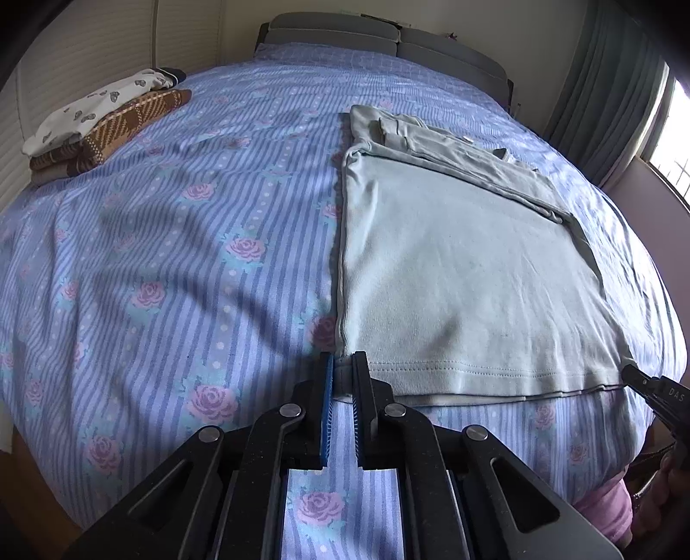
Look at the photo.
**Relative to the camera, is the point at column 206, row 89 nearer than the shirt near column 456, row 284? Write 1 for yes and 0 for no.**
0

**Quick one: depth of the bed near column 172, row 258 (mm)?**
Around 134 millimetres

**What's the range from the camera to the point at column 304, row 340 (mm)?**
Around 126 millimetres

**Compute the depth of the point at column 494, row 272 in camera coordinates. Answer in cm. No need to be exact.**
Around 18 centimetres

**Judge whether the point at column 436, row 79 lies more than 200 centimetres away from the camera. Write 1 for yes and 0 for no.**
0

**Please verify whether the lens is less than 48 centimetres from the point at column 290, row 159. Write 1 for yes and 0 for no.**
1

